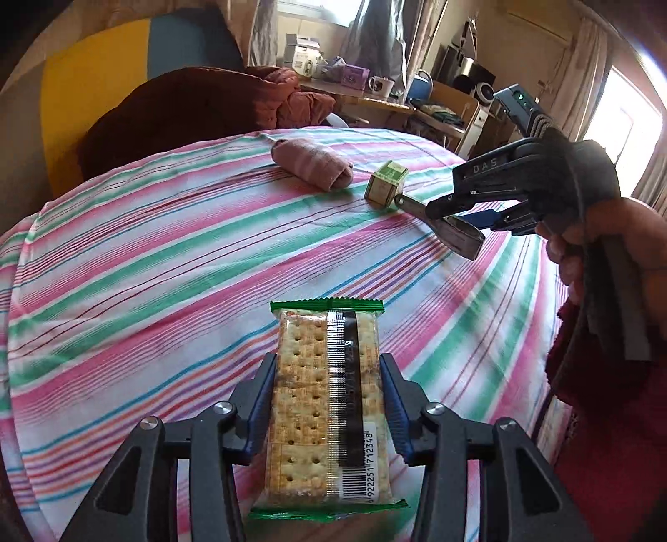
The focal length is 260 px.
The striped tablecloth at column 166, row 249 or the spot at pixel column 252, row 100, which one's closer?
the striped tablecloth at column 166, row 249
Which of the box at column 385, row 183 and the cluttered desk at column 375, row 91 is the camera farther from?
the cluttered desk
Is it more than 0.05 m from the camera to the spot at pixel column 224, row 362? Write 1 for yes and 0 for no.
1
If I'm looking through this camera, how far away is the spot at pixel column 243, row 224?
approx. 0.202 m
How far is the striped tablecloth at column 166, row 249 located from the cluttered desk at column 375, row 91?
approx. 1.229 m
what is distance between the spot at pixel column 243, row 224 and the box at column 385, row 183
approx. 0.155 m
